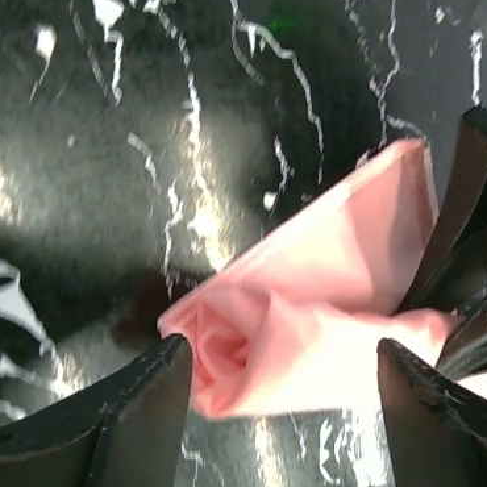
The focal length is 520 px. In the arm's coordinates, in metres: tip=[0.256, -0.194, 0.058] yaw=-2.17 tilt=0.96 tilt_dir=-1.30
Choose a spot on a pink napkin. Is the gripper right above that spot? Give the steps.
Pink napkin: at (284, 331)
Spot straight below the gripper: (217, 325)
Error right in the image: about 0.014 m
Error up in the image: about 0.000 m
Image right, in the arm's axes = (cos(yaw), sin(yaw)) = (cos(-2.17), sin(-2.17)) = (-0.564, -0.826)
Image up, in the arm's axes = (-sin(yaw), cos(yaw)) = (0.826, -0.564)
Move = error right * image right + error up * image up = 0.014 * (-0.564, -0.826) + 0.000 * (0.826, -0.564) = (-0.008, -0.012) m
Goal = tip + move = (0.256, -0.194) + (-0.008, -0.012) = (0.248, -0.206) m
Length of the move = sqrt((-0.008)^2 + (-0.012)^2) = 0.014 m
Lined up (within 0.02 m)? 0.014 < 0.02, so yes
